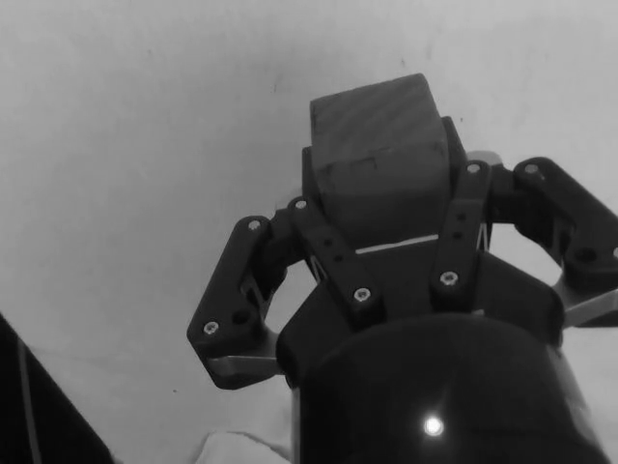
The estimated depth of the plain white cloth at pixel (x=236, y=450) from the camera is 71 centimeters.
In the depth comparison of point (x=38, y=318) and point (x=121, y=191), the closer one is point (x=121, y=191).
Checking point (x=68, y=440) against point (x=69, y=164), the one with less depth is point (x=69, y=164).
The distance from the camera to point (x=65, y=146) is 43 centimeters.
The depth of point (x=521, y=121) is 41 centimeters.
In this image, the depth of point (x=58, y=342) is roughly 59 centimeters.
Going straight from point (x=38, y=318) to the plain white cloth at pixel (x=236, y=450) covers 29 centimeters.
